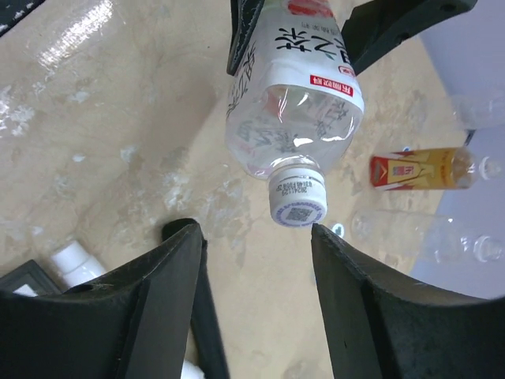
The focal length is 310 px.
**Question:** If objects in the photo were listed from top to bottom, which of the bottle near 295,112 or the cap near 297,189 would come later?
**Answer:** The cap

**Question:** Printing this photo line by line beginning at the top, would the cap near 297,189 start printing earlier than the bottle near 295,112?
**Answer:** No

